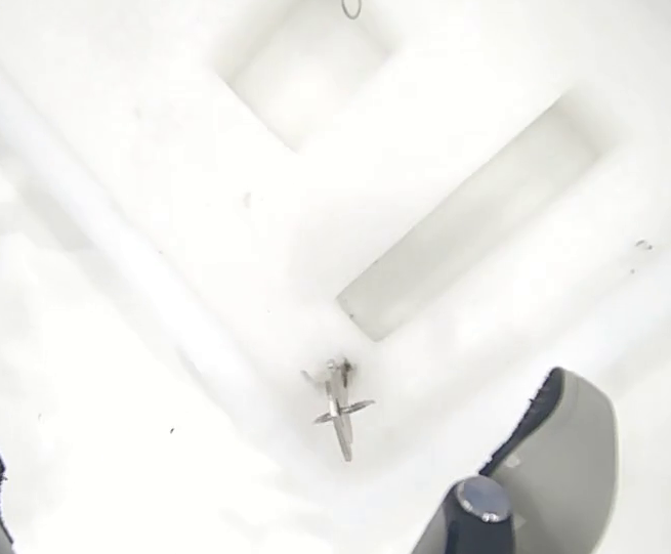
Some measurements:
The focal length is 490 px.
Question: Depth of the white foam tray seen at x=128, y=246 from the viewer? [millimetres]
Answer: 179 millimetres.

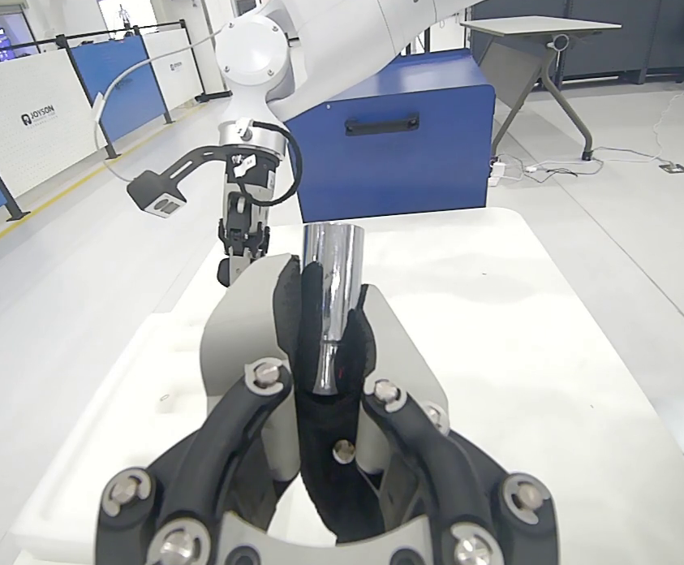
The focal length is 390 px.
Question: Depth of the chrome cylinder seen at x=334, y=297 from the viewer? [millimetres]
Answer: 120 millimetres.

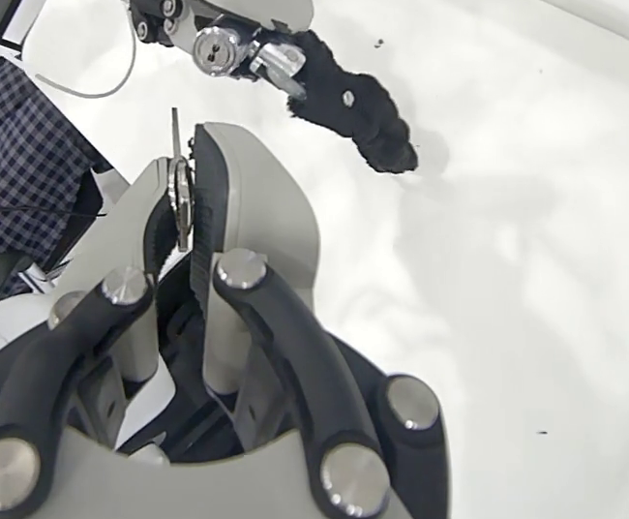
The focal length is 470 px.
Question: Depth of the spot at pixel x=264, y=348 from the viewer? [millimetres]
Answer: 83 millimetres.

